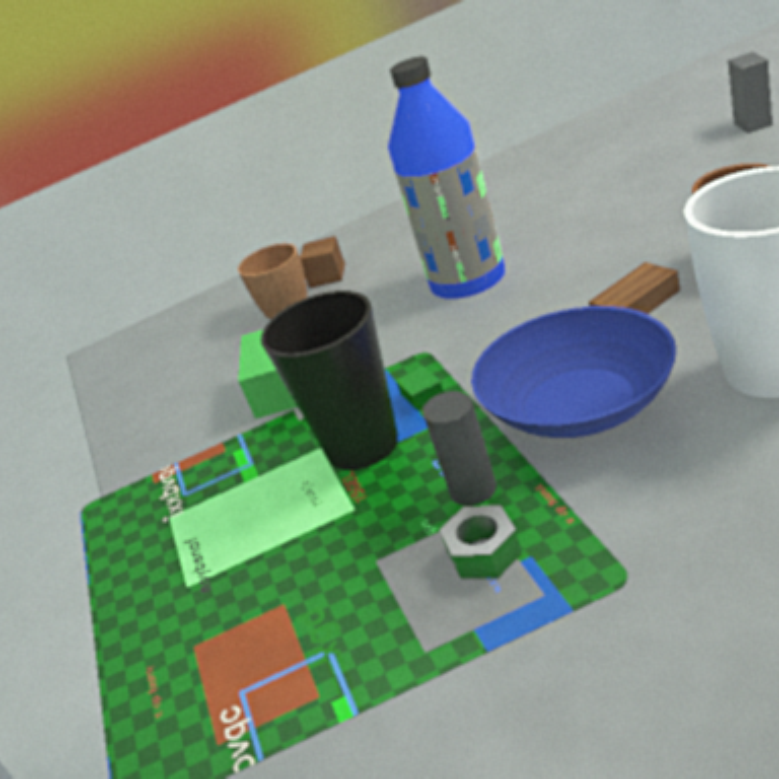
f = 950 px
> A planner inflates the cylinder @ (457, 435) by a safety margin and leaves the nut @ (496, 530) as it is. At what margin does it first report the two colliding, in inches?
1 inch
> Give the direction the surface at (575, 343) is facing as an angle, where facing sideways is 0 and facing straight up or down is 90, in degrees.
44 deg
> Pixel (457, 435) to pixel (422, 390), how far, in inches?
5 inches
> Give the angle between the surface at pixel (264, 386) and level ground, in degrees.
89 deg
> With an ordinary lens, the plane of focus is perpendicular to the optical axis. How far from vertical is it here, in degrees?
33 deg
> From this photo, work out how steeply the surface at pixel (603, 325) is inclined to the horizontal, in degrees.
60 deg
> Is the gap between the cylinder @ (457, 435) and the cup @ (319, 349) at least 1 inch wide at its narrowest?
yes
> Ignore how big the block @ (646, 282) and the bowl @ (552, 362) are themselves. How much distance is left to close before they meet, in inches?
1 inch
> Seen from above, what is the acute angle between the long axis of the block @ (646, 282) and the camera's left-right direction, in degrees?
37 deg
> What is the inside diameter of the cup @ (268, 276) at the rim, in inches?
2 inches
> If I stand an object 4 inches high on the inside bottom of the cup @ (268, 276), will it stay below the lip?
no
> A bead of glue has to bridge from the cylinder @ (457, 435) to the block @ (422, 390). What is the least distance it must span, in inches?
4 inches
